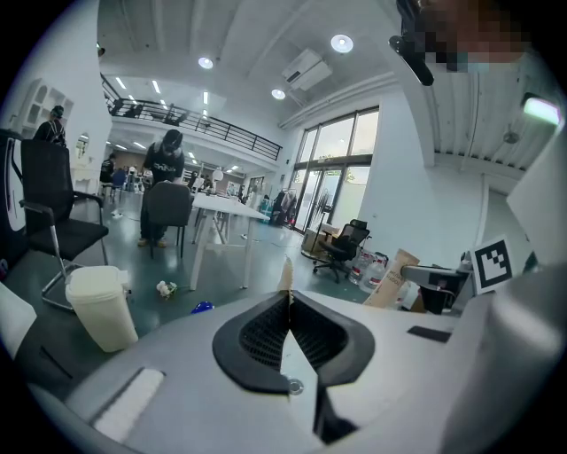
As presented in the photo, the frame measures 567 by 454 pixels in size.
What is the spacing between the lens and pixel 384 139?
7.529 ft

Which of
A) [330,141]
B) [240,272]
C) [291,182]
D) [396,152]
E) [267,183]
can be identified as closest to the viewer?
[240,272]

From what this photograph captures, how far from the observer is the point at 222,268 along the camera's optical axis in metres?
1.41

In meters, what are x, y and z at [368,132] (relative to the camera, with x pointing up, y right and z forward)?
(2.526, 2.271, 2.846)

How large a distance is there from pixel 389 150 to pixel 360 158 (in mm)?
854

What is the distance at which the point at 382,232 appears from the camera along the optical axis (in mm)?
2275

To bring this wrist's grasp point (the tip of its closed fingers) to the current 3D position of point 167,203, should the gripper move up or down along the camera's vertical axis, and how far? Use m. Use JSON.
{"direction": "up", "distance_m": 0.252}

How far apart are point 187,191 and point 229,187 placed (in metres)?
6.22

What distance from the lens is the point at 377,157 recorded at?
7.981 feet

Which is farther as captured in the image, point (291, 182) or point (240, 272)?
point (291, 182)

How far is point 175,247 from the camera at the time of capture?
1417 millimetres

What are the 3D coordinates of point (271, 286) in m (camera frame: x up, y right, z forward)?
(-0.660, -0.146, 1.363)

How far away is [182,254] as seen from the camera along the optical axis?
1286 millimetres

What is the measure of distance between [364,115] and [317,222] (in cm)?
357.1

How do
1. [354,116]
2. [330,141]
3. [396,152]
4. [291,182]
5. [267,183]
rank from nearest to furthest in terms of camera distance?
[396,152]
[354,116]
[330,141]
[291,182]
[267,183]

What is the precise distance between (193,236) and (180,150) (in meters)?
1.33

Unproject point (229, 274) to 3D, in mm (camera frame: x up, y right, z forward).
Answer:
(-530, -599, 1346)

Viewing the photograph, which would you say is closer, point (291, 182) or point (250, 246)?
point (250, 246)

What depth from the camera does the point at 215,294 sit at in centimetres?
99.0

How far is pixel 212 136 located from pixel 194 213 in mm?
3085

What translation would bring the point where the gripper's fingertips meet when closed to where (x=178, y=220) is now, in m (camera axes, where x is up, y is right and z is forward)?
(0.104, -1.036, 0.983)

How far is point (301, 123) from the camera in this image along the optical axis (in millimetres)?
4907

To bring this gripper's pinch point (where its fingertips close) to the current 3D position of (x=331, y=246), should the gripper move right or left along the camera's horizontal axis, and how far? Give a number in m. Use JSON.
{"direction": "right", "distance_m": 0.733}

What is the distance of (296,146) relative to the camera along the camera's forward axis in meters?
5.06

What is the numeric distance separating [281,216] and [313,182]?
1.66 meters

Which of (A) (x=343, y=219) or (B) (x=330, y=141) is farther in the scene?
(B) (x=330, y=141)

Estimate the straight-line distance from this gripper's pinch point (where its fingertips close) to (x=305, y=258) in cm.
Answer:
247.1
